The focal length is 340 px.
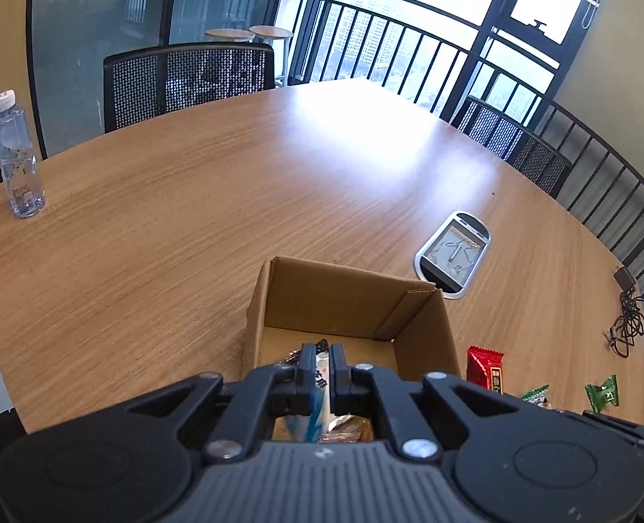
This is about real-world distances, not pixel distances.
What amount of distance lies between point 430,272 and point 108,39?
74.82 inches

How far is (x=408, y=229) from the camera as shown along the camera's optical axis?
0.50 metres

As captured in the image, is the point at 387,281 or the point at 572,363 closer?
the point at 387,281

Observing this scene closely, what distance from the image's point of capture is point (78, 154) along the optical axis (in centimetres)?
42.9

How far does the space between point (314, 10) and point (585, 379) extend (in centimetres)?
238.5

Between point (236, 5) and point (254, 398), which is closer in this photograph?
point (254, 398)

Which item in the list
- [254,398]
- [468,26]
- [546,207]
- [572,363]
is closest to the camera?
[254,398]

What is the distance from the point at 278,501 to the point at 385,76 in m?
2.08

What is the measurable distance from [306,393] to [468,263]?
45.5 centimetres

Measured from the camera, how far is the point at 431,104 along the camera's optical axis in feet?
5.53

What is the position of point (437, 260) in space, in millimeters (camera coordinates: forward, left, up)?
(468, -168, 2)

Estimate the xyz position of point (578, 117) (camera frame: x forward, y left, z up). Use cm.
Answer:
(119.9, -129.4, 74.5)

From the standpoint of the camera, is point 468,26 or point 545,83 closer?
point 545,83

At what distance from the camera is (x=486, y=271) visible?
48.6cm

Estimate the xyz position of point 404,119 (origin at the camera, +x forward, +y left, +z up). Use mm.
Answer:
(838, -225, 388)

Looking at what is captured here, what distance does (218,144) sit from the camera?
0.53 meters

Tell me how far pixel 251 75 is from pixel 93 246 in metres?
0.65

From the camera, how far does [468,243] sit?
1.710ft

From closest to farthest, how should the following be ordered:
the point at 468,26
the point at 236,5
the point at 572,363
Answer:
the point at 572,363 → the point at 468,26 → the point at 236,5

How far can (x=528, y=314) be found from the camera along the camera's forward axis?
0.45 metres

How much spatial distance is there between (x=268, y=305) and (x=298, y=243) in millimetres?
140

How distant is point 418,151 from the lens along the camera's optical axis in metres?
0.71

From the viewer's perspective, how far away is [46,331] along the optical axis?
0.804ft
